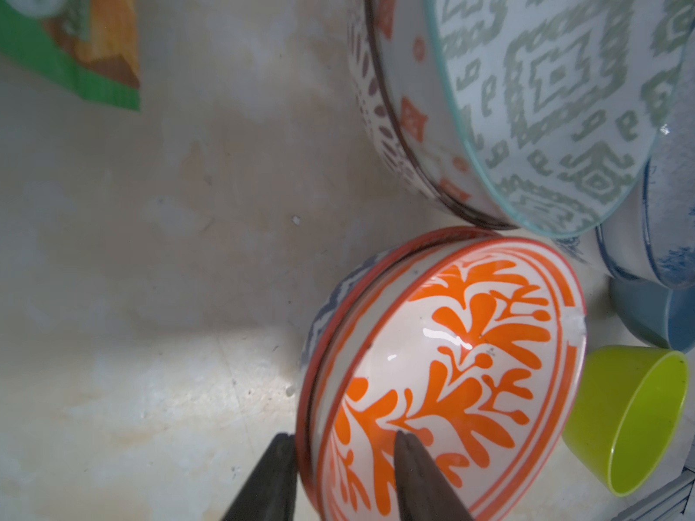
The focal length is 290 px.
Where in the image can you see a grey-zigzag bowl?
(323,315)

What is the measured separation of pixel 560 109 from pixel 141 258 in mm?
175

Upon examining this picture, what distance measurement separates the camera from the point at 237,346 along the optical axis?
0.13m

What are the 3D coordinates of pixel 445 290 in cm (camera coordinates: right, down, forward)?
(4.4, 1.3, 13.5)

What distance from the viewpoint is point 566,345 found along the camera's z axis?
0.12 metres

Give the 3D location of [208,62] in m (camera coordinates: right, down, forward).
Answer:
(-0.050, -0.067, 0.106)

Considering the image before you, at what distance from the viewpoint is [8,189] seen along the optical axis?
0.285 ft

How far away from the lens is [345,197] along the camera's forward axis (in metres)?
0.14

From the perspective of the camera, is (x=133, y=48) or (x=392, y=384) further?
(x=392, y=384)

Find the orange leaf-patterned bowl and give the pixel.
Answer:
(452, 374)

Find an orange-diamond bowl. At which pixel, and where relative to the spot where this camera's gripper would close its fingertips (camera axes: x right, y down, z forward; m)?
(403, 117), offset (0.018, -0.089, -0.015)

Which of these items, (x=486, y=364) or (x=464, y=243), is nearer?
(x=464, y=243)

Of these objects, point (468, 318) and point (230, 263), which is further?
point (468, 318)

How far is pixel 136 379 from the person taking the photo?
110mm

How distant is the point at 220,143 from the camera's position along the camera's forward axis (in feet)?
0.37

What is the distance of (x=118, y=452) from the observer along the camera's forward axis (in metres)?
0.11

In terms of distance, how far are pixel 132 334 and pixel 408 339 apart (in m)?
0.12

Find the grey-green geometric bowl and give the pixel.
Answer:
(551, 90)

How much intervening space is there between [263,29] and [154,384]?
0.14 metres

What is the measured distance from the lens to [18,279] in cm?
9.0

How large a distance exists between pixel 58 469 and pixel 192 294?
7.7 centimetres
